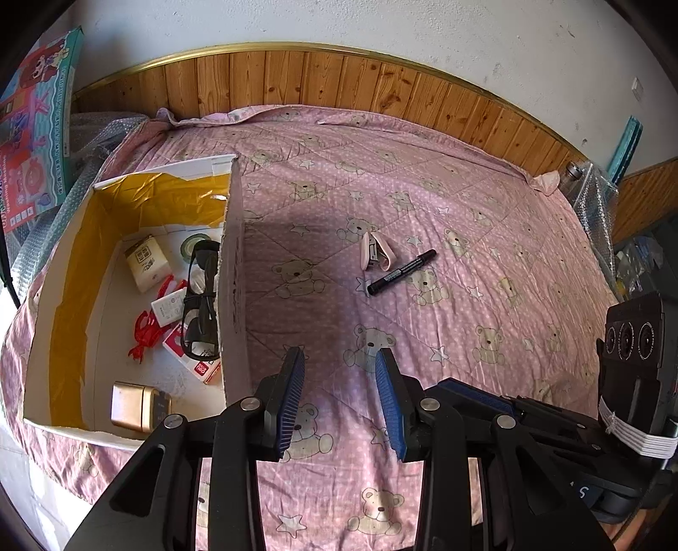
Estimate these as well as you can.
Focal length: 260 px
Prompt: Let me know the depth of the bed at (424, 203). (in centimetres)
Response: 47.0 cm

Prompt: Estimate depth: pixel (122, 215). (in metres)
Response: 0.273 m

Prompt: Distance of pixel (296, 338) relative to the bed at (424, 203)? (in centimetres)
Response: 35.8 cm

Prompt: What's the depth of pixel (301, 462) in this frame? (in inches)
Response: 8.4 in

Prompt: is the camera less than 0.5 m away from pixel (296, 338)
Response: yes

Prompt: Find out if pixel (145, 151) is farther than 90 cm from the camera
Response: no

